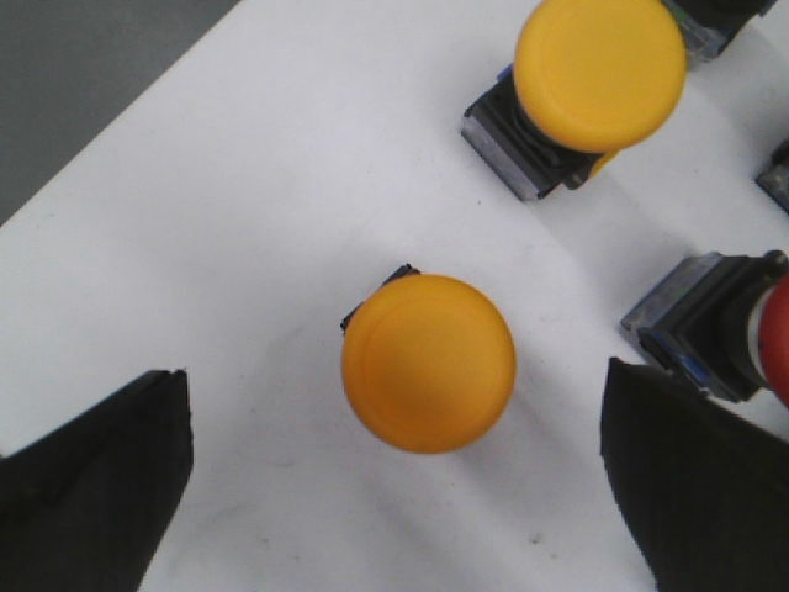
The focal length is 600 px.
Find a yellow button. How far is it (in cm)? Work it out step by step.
Pixel: (428, 350)
Opposite edges: (429, 275), (429, 452)
Apparent size = 452 - 275 = 177 px
Physical size: about 3.8 cm
Distance = focal length * physical size / apparent size = 600 * 3.8 / 177 = 12.9 cm
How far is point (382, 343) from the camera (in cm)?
13.1
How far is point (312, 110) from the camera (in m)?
0.207
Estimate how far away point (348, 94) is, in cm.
20.8
